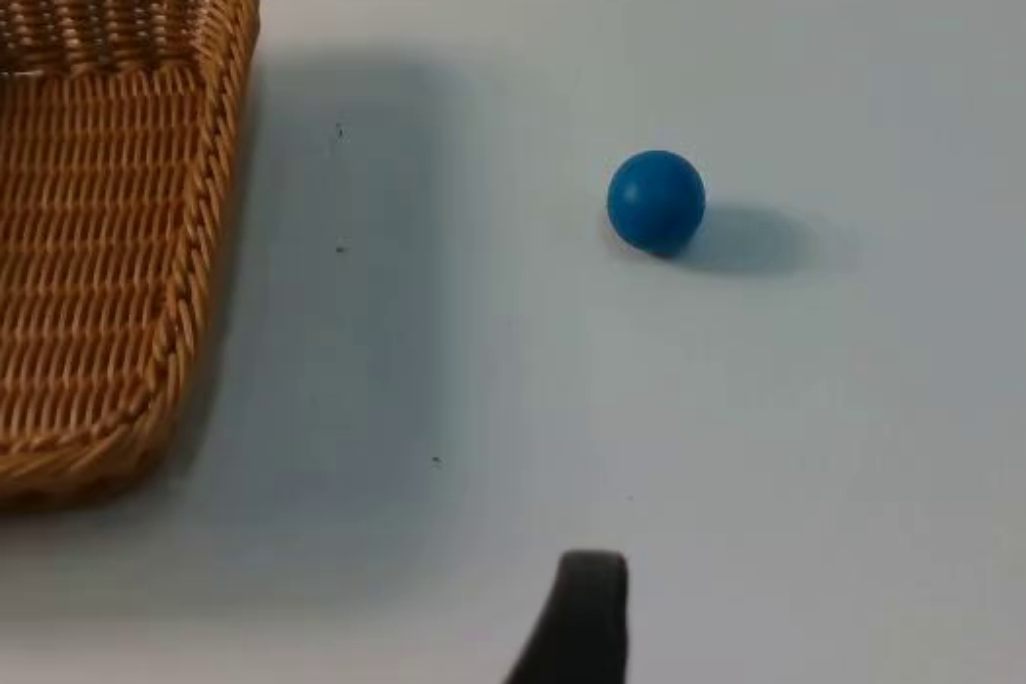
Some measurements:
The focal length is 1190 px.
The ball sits 0.475m from the camera.
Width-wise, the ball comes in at 0.041m.
